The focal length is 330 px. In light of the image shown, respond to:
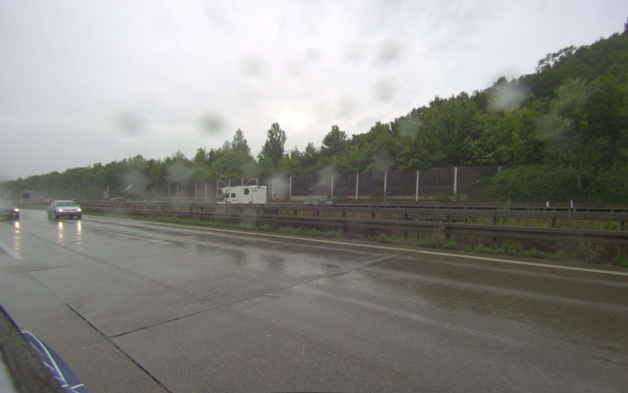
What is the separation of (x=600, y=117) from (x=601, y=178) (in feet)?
20.8

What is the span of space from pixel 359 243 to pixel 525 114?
103 ft

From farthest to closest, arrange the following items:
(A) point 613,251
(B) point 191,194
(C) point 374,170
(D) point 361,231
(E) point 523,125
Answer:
1. (B) point 191,194
2. (C) point 374,170
3. (E) point 523,125
4. (D) point 361,231
5. (A) point 613,251

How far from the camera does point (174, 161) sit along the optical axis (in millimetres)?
76406

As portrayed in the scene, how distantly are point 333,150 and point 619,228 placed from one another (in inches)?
1895

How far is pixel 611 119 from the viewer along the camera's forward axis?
91.7ft

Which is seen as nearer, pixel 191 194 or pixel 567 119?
pixel 567 119

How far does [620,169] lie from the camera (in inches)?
1008

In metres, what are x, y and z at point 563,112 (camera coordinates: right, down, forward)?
(24.23, -7.71, 31.12)

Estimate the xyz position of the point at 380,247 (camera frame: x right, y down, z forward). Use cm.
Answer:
(249, 176, 1133)

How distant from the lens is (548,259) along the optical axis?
7924mm

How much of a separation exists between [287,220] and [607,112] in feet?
101

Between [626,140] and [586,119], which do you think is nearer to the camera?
[626,140]

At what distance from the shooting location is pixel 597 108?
29706 mm

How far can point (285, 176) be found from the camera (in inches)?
1981

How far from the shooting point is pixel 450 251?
9.29 meters

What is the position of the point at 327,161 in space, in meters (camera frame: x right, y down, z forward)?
(2.53, -4.48, 45.15)

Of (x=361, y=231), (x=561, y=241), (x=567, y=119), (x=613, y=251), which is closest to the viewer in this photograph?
(x=613, y=251)

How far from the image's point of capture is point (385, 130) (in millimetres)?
48858

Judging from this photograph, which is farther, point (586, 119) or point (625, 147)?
point (586, 119)

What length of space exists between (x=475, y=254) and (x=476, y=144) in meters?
27.3

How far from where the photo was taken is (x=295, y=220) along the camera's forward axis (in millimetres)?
13955

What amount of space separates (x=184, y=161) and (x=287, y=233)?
70.0 meters
